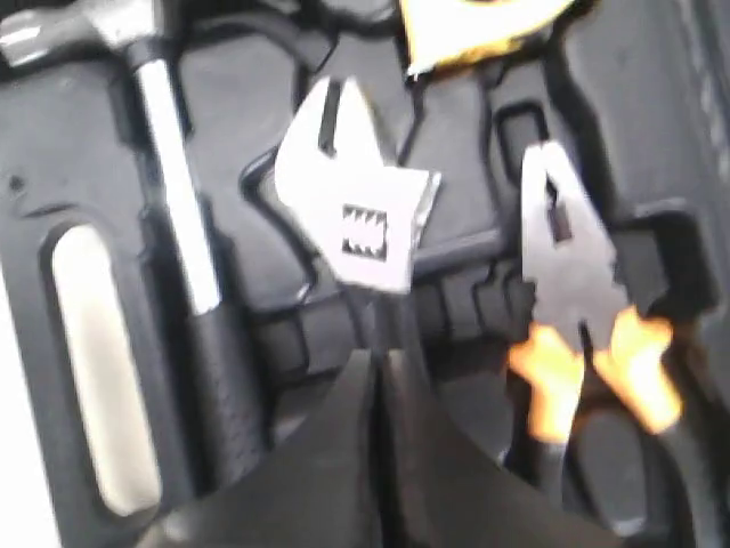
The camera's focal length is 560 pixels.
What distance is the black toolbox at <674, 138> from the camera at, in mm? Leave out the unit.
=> 152
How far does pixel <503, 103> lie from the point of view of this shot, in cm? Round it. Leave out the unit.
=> 16
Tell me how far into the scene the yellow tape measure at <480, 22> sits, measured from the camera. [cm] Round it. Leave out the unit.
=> 15
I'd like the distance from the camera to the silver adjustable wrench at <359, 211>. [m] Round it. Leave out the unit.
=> 0.16
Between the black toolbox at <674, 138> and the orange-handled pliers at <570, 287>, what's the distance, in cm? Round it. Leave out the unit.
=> 5
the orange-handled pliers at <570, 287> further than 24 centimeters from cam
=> no
